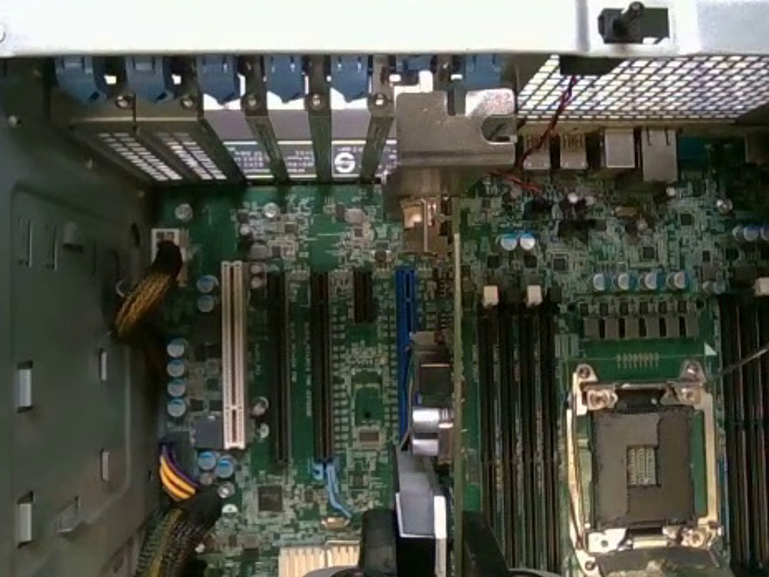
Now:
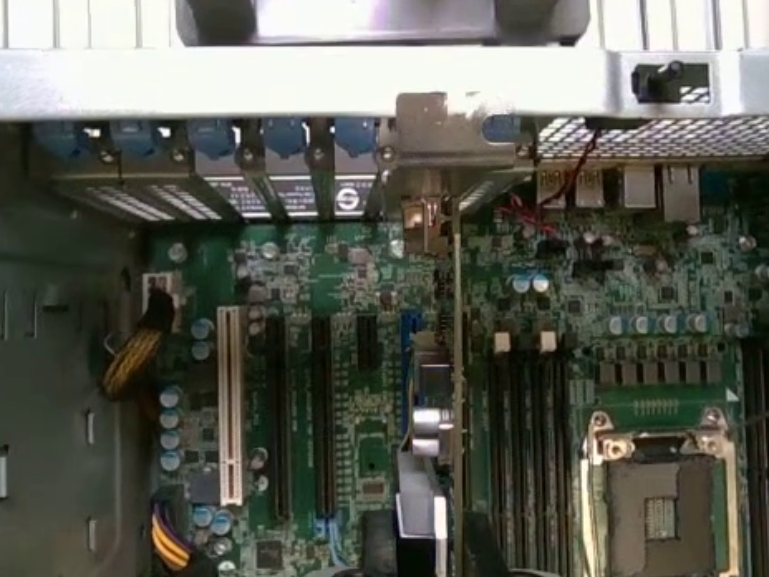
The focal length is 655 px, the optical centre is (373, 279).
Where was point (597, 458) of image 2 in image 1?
[581, 408]
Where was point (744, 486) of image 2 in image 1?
[722, 437]
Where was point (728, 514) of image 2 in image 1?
[706, 462]
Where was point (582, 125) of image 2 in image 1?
[556, 68]
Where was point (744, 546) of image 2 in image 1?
[722, 493]
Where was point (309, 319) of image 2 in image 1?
[308, 275]
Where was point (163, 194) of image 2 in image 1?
[173, 144]
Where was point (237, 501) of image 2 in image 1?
[240, 445]
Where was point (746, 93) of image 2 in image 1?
[703, 35]
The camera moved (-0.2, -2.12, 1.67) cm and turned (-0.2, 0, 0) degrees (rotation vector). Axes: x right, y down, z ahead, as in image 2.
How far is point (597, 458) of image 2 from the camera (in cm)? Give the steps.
In image 1: (581, 408)
Lens distortion: small
Corrected for the turn = (581, 408) rotated by (0.2, 0, 0) degrees = (581, 406)
Shift in y = 406 − 458 = -52 px
Pixels from centre = 406 − 279 = 127 px
Depth = (focal length × move down − pixels from centre × move ahead) / shift = (655 × (-2.12) − 127 × 1.67) / (-52) = (-1388.6 − 212.09) / (-52) = -1600.69 / (-52) = 30.8 cm
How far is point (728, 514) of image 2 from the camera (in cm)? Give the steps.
In image 1: (706, 462)
Lens distortion: small
Corrected for the turn = (706, 462) rotated by (0.2, 0, 0) degrees = (706, 460)
Shift in y = 460 − 514 = -54 px
Pixels from centre = 460 − 279 = 181 px
Depth = (focal length × move down − pixels from centre × move ahead) / shift = (655 × (-2.12) − 181 × 1.67) / (-54) = (-1388.6 − 302.27) / (-54) = -1690.87 / (-54) = 31.3 cm
